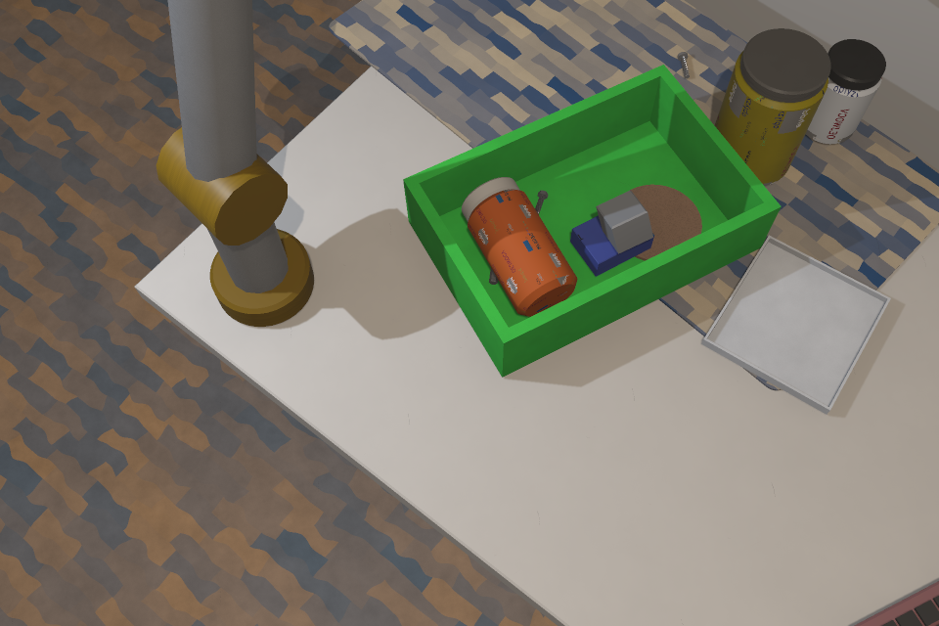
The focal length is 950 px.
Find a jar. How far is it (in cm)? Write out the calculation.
Location: (773, 99)
Endpoints: (741, 158), (801, 33)
Size in the image = sqrt((801 - 741)**2 + (158 - 33)**2) = 139 px
Physical size ~ 12.9 cm
Depth = focal length * physical size / size in the image = 950 * 12.9 / 139 = 88.2 cm
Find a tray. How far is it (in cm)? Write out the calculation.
Location: (797, 324)
Endpoints: (735, 289), (859, 356)
Size in the image = sqrt((859 - 735)**2 + (356 - 289)**2) = 141 px
Physical size ~ 13.1 cm
Depth = focal length * physical size / size in the image = 950 * 13.1 / 141 = 88.3 cm
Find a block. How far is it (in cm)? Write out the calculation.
Location: (624, 221)
Endpoints: (613, 197), (636, 244)
Size in the image = sqrt((636 - 613)**2 + (244 - 197)**2) = 52 px
Physical size ~ 4.9 cm
Depth = focal length * physical size / size in the image = 950 * 4.9 / 52 = 89.5 cm
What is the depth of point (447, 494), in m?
0.853
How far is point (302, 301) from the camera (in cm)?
93.1
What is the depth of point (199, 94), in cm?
68.7
